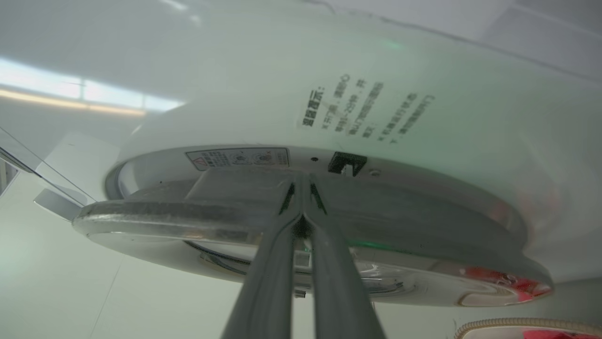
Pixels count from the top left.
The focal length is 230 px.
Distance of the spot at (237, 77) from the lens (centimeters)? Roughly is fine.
9 centimeters.

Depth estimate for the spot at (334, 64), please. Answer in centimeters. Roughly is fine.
8 centimeters.

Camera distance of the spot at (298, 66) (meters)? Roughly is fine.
0.08 meters.

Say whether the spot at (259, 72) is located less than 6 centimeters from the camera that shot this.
No.

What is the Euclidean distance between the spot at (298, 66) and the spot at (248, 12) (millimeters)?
24 millimeters.

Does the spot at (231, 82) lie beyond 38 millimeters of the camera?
Yes.

